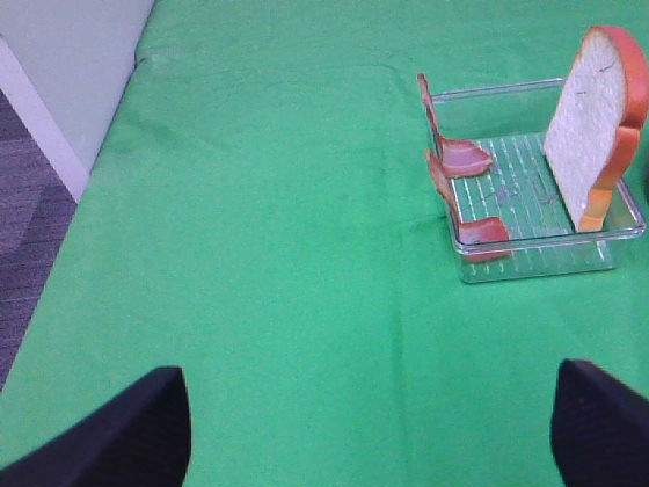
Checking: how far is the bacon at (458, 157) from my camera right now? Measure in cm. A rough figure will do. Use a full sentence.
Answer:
The distance between the lens and the bacon at (458, 157) is 53 centimeters.
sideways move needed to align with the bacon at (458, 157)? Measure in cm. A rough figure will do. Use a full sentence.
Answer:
Lining my fingers up with the bacon at (458, 157) takes a sideways move of 9 centimeters right.
